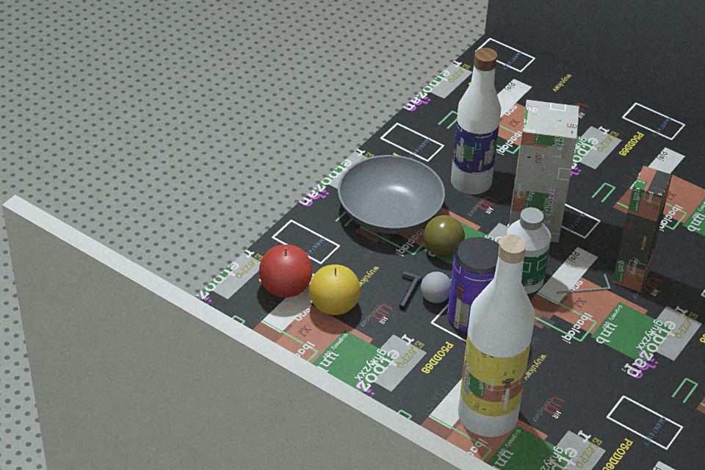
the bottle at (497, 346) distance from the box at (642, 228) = 34 cm
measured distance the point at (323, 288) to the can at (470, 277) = 20 cm
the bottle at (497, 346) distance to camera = 183 cm
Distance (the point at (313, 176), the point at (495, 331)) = 173 cm
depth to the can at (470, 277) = 199 cm
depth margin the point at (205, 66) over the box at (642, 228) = 172 cm
